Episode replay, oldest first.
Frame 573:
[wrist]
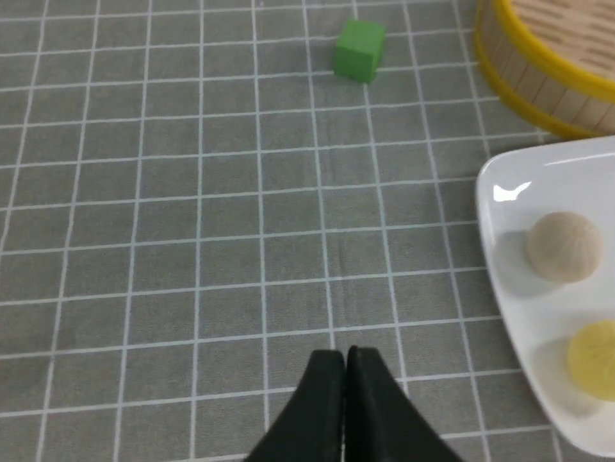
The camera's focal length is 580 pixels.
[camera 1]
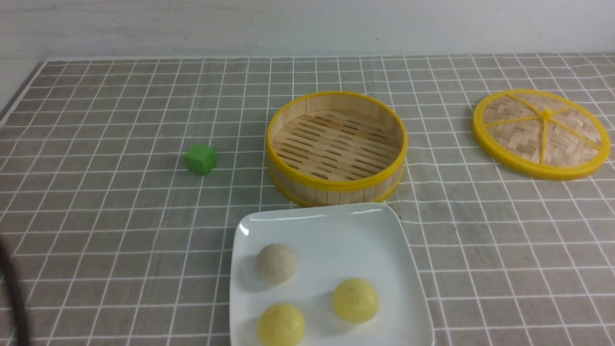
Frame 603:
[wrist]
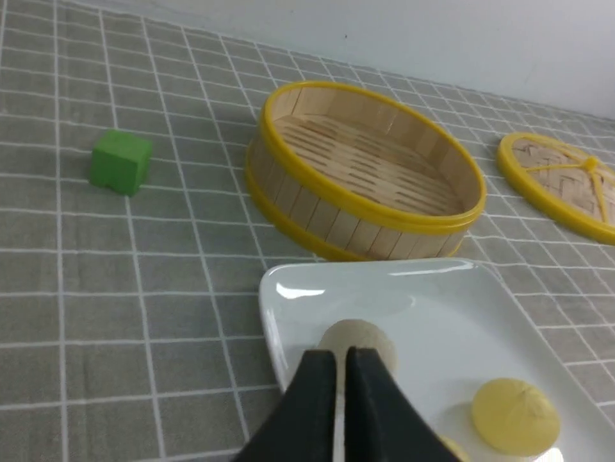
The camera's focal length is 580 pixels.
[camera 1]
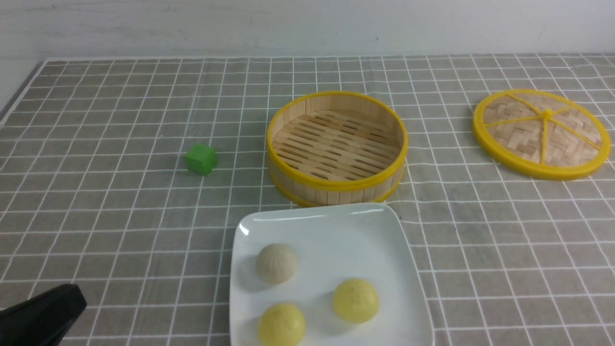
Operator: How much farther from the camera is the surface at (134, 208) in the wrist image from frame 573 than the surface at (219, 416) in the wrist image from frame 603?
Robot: 5.0 in
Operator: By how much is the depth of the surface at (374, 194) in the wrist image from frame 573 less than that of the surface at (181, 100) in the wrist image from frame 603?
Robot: 5.5 in
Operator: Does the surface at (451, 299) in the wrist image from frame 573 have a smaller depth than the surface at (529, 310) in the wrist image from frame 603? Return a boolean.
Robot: true
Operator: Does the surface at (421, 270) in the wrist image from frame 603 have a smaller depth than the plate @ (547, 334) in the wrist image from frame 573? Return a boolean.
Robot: false
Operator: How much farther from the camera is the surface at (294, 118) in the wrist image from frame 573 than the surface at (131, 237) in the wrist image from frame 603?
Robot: 3.2 in
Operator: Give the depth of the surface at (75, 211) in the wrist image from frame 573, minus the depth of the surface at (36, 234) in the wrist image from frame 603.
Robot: 2.4 in
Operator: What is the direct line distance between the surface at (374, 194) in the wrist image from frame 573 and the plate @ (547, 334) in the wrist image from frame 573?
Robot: 6.7 in
